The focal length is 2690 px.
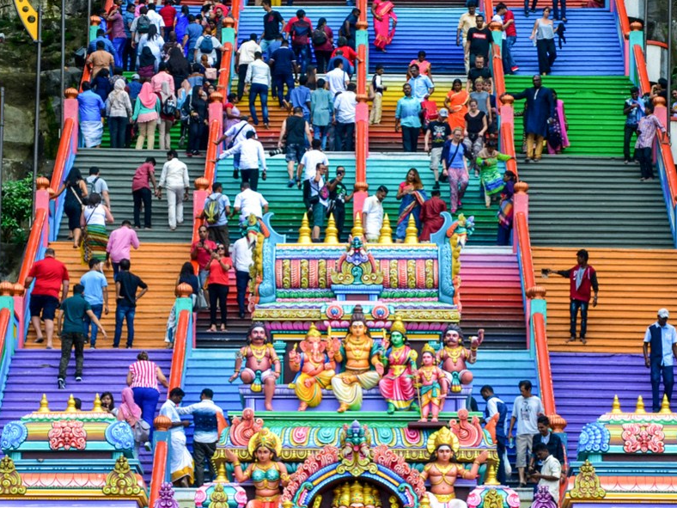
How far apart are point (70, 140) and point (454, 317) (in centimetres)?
978

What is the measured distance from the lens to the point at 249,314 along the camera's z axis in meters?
36.2

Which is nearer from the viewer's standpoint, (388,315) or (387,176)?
(388,315)

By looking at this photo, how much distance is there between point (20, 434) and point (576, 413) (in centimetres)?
1217

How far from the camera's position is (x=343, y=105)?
1647 inches

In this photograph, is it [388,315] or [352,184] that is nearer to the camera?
[388,315]

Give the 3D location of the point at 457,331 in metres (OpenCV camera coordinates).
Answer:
(1.47, 0.96, 33.32)

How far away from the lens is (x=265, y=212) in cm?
3846

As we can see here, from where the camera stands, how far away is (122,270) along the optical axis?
3612cm

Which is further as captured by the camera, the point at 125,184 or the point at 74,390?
the point at 125,184

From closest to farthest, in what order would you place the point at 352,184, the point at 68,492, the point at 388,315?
the point at 68,492 → the point at 388,315 → the point at 352,184

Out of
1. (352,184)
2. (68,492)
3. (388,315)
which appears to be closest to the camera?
(68,492)

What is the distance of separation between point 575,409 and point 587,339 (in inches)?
92.4

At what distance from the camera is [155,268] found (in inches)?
1496

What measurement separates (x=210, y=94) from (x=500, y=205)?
17.8ft

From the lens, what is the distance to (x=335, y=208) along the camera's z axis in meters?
38.7

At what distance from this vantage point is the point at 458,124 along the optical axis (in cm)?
4115

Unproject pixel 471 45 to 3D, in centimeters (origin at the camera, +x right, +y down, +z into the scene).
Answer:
(217, -342, 4411)

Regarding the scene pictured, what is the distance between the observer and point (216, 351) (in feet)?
115

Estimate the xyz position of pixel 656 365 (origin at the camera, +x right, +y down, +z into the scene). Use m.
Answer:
(4.06, 1.42, 34.29)

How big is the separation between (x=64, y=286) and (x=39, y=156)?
37.2ft

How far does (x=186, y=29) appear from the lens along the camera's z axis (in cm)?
4553

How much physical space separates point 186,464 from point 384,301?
431 cm
